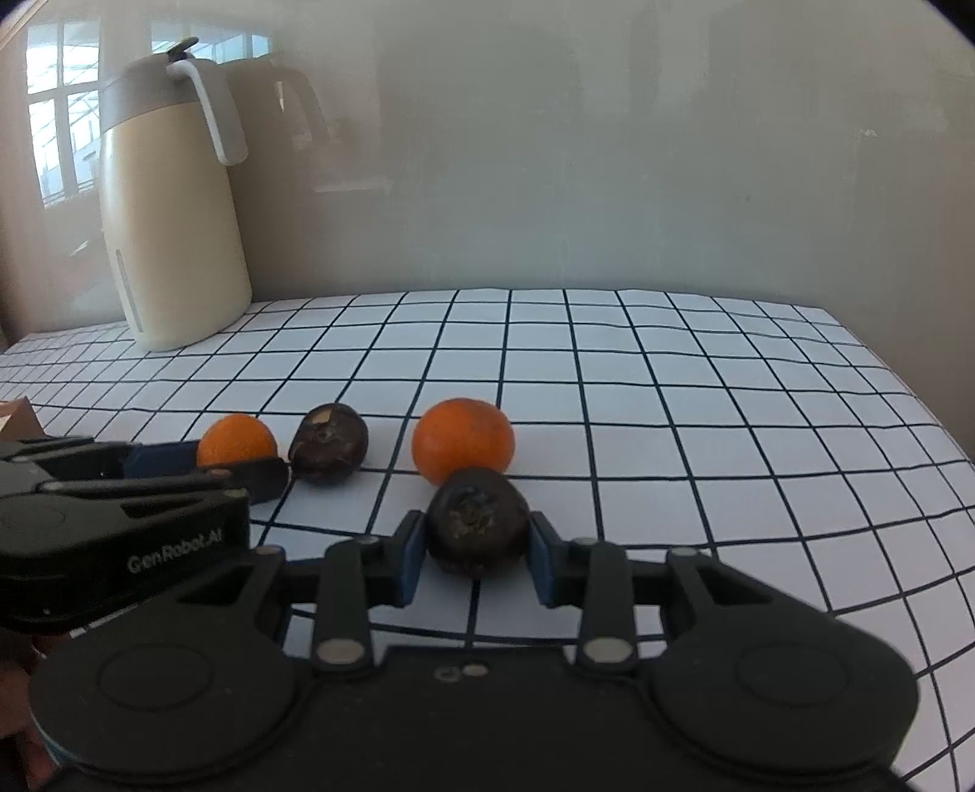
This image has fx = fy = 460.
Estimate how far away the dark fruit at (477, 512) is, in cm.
14.6
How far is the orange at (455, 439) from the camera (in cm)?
18.9
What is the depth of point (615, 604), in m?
0.07
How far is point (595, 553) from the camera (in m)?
0.09
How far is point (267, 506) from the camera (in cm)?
19.3
